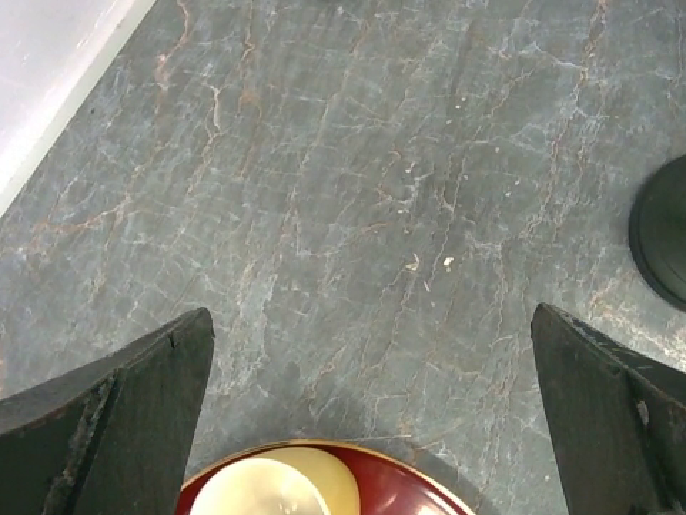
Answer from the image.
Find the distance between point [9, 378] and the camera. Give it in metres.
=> 0.48 metres
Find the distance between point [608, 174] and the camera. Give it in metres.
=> 0.37 metres
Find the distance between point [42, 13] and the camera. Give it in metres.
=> 0.47 metres
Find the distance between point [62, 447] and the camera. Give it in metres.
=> 0.08 metres
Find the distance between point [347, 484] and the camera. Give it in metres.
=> 0.35 metres
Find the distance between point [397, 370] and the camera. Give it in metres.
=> 0.39 metres
